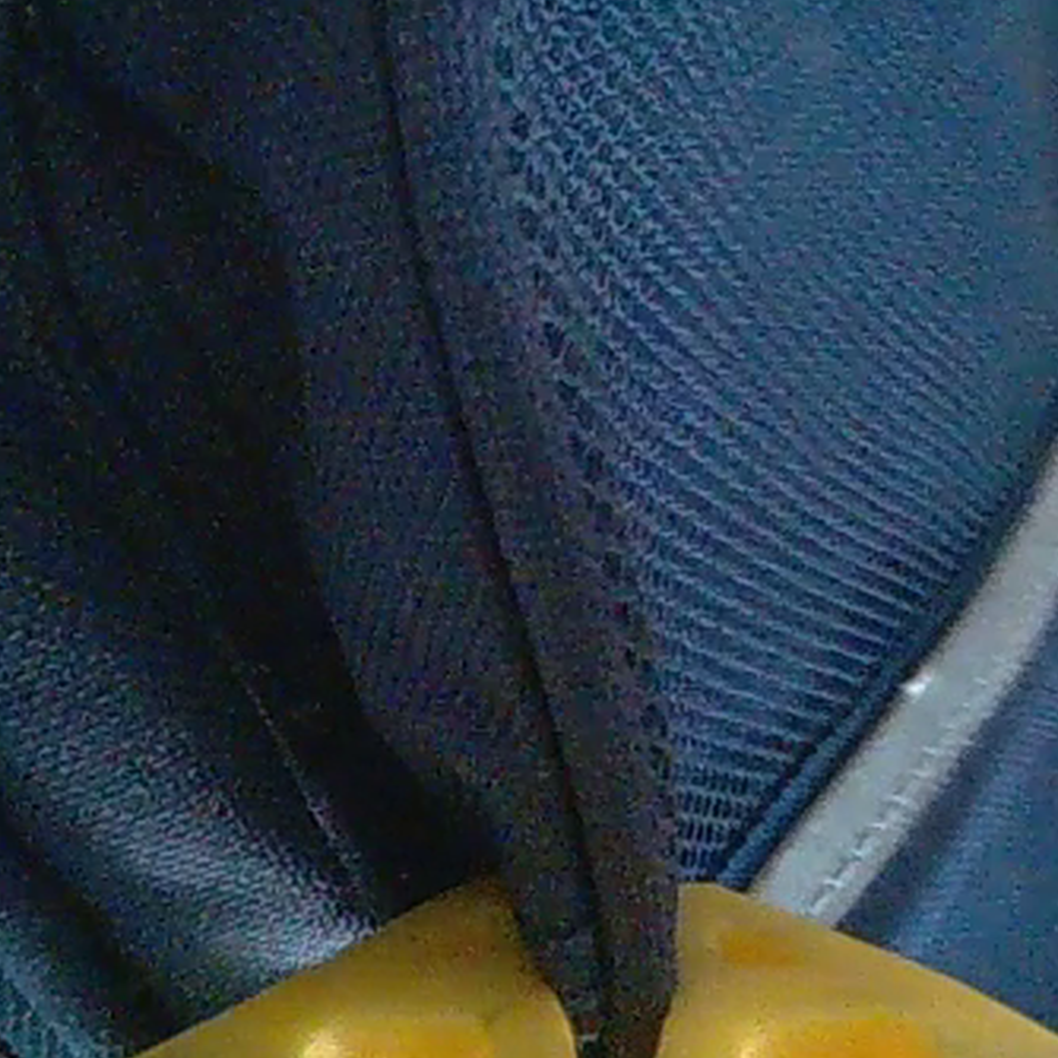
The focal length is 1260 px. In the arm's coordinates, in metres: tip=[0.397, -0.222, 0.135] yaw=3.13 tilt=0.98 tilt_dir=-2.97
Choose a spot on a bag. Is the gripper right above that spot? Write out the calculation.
Bag: at (26, 204)
Going straight down, the gripper lands at: (450, 895)
Offset right in the image ≈ -0.012 m
Offset up in the image ≈ 0.054 m
Image right, in the arm's axes = (cos(yaw), sin(yaw)) = (cos(3.13), sin(3.13)) = (-1.000, 0.012)
Image up, in the arm's axes = (-sin(yaw), cos(yaw)) = (-0.012, -1.000)
Move = offset right × image right + offset up × image up = -0.012 × (-1.000, 0.012) + 0.054 × (-0.012, -1.000) = (0.011, -0.054) m
Goal = tip + move = (0.397, -0.222) + (0.011, -0.054) = (0.408, -0.276) m
Length of the move = √(0.011² + (-0.054)²) = 0.055 m
Lined up (within 0.02 m)? 0.055 ≥ 0.02, so no
